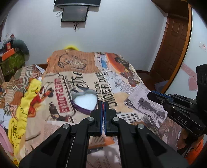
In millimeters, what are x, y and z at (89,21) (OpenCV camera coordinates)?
(-227, -1026, 1002)

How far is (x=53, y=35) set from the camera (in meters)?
0.96

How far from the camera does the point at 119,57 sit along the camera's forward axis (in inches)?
31.51

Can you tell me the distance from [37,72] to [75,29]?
35.23 inches

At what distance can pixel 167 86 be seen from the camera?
0.98m

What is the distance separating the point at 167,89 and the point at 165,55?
3.387 ft

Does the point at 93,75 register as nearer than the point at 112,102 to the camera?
No

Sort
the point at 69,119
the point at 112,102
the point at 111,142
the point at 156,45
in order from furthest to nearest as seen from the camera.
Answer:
1. the point at 156,45
2. the point at 112,102
3. the point at 69,119
4. the point at 111,142

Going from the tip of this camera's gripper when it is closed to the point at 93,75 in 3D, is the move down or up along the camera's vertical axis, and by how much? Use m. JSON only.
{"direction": "up", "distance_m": 0.085}

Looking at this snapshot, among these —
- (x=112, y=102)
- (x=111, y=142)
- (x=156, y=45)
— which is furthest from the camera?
(x=156, y=45)

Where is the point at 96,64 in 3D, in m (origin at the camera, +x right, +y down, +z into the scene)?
(-0.065, -0.167, 0.694)

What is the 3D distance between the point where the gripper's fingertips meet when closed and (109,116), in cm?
4.4

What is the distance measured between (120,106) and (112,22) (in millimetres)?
1436

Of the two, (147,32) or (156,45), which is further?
(156,45)

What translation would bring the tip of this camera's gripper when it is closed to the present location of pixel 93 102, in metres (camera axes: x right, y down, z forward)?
(-0.037, 0.036, 0.155)

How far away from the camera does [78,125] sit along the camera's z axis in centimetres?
6.9

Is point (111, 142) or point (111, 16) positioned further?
point (111, 16)

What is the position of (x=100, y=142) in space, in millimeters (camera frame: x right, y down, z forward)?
(-8, 156, 168)

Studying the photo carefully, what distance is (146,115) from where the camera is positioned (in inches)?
10.44

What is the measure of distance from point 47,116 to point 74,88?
0.559 feet

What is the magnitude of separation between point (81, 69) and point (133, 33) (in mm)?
1432

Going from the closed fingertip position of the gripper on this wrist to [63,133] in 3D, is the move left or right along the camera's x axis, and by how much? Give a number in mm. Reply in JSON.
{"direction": "left", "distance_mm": 35}

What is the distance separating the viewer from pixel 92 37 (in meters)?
1.21

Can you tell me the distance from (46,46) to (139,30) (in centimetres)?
183.9

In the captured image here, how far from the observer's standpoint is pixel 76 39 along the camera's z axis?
1153 mm

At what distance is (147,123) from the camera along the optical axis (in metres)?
0.22

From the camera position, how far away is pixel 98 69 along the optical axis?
22.82 inches
